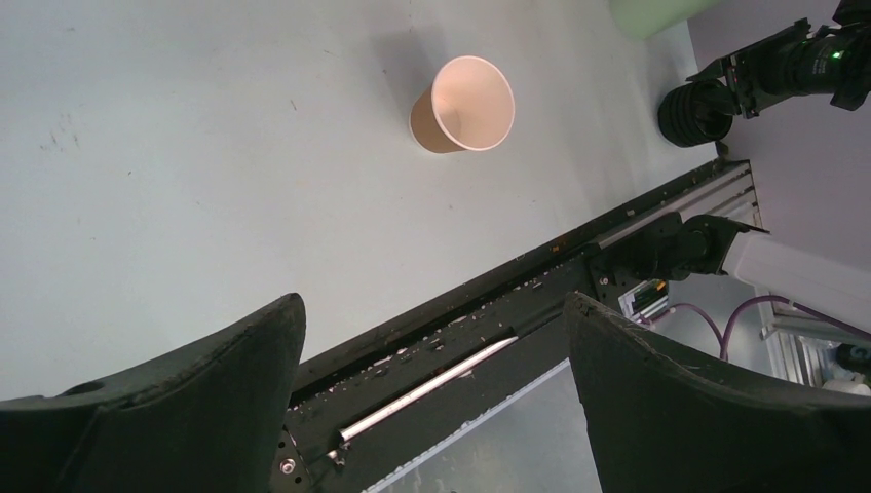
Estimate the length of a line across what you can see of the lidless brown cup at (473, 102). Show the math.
Real span ≈ 10.1 cm
Endpoints: (412, 106), (513, 101)
Span in pixels = √((513 - 412)² + (106 - 101)²) = 101 px
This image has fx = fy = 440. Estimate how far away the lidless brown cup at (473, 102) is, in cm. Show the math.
Depth = focal length · real span / span in pixels = 440 · 10.1 / 101 = 44.0 cm
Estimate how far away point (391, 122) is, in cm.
47.1
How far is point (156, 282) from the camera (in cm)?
37.8
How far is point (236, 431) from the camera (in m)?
0.098
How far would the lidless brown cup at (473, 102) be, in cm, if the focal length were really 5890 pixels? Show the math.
Depth = focal length · real span / span in pixels = 5890 · 10.1 / 101 = 589.0 cm
